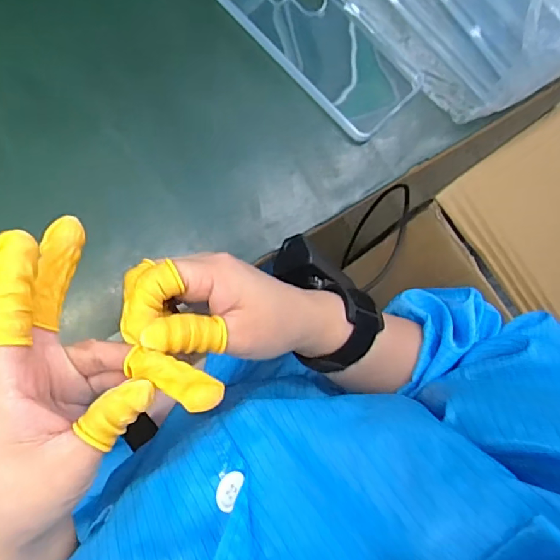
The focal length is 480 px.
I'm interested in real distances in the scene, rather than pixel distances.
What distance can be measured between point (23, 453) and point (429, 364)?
0.244 m

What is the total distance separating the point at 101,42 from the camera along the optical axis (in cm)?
36.0

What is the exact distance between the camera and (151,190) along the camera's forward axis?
35.9cm

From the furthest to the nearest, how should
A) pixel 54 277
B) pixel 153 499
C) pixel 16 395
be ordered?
pixel 153 499, pixel 54 277, pixel 16 395

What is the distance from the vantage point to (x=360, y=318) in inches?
11.90

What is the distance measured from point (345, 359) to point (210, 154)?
18.4 cm

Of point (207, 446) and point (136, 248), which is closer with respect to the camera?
point (207, 446)

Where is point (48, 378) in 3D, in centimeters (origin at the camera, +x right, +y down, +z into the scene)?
(-11.0, 4.7, 22.7)

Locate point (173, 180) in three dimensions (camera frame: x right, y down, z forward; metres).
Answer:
(-0.080, -0.075, 0.361)

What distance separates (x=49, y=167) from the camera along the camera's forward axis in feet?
1.149

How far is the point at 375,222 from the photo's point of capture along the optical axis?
599mm

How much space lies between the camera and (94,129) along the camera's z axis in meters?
0.357

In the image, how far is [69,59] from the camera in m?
0.355

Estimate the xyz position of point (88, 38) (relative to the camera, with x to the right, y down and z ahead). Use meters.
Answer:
(-0.143, -0.180, 0.358)

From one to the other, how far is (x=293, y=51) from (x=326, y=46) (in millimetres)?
29

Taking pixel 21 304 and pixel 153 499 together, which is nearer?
pixel 21 304

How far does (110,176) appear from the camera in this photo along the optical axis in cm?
35.7

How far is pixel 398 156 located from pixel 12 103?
292 millimetres

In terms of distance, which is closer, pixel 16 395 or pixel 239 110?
pixel 16 395

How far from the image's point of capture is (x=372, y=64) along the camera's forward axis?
39.0cm

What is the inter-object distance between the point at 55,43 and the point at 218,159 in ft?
0.474

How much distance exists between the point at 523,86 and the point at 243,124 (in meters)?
0.218

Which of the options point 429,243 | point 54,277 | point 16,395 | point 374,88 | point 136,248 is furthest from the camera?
point 429,243
